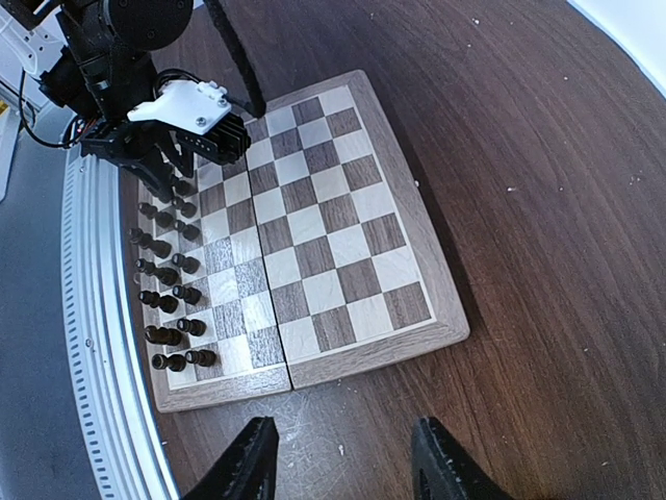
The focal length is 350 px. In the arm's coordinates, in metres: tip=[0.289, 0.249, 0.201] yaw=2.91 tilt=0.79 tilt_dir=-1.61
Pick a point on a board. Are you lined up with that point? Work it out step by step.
Board: pixel (325, 281)
Spot straight below the gripper: (388, 395)
Gap right in the picture ≈ -0.046 m
Gap up in the picture ≈ 0.093 m
Picture right, in the arm's axes = (cos(yaw), sin(yaw)) = (cos(2.91), sin(2.91)) = (-0.973, 0.230)
Picture up, in the arm's axes = (-sin(yaw), cos(yaw)) = (-0.230, -0.973)
Move = gap right × picture right + gap up × picture up = -0.046 × (-0.973, 0.230) + 0.093 × (-0.230, -0.973) = (0.023, -0.101) m
New position = tip + move = (0.289, 0.249) + (0.023, -0.101) = (0.312, 0.148) m
Distance to move = √(0.023² + (-0.101)²) = 0.104 m
Lined up (within 0.02 m)? 0.104 ≥ 0.02, so no
